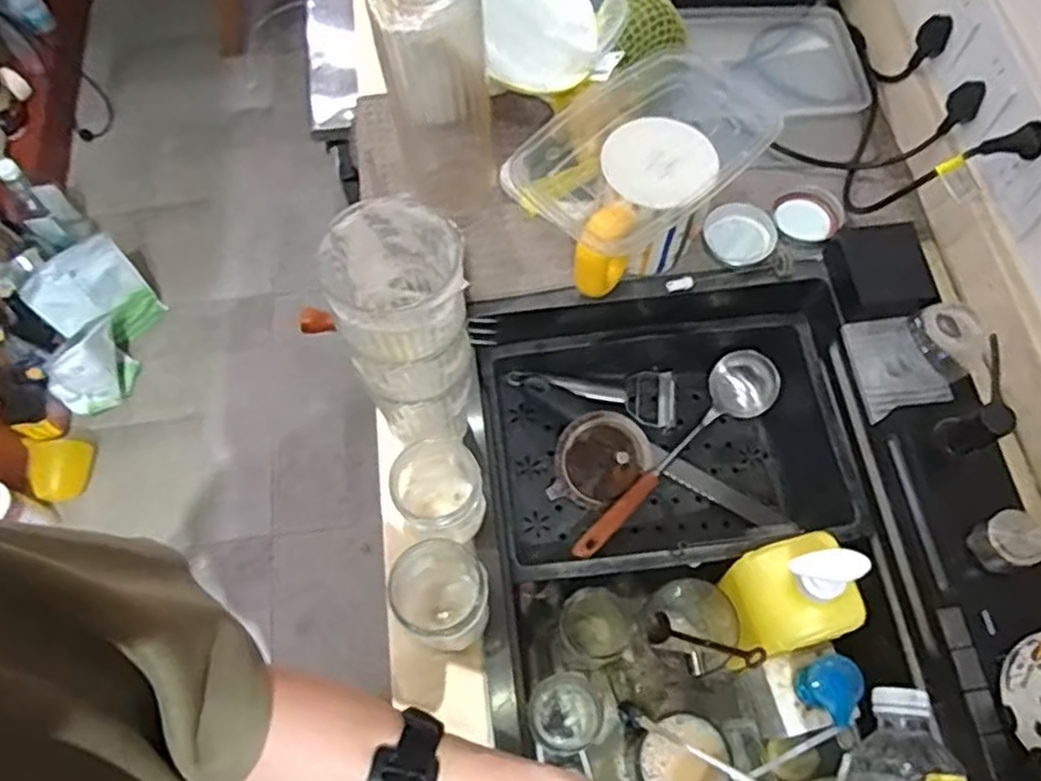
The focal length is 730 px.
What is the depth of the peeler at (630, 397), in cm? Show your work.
Endpoints: (509, 383), (676, 383)
Real size ≈ 17.1 cm
Size in pixels = 676 - 509 = 167 px
Depth = focal length × real size / size in pixels = 730 × 17.1 / 167 = 74.7 cm
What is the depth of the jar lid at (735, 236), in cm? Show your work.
Endpoints: (701, 236), (778, 236)
Real size ≈ 7.4 cm
Size in pixels = 778 - 701 = 77 px
Depth = focal length × real size / size in pixels = 730 × 7.4 / 77 = 70.2 cm
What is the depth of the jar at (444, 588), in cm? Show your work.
Endpoints: (438, 538), (438, 651)
Real size ≈ 8.2 cm
Size in pixels = 651 - 538 = 113 px
Depth = focal length × real size / size in pixels = 730 × 8.2 / 113 = 53.0 cm
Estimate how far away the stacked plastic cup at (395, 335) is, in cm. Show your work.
Endpoints: (384, 197), (411, 443)
Real size ≈ 17.1 cm
Size in pixels = √((411 - 384)² + (443 - 197)²) = 247 px
Depth = focal length × real size / size in pixels = 730 × 17.1 / 247 = 50.5 cm
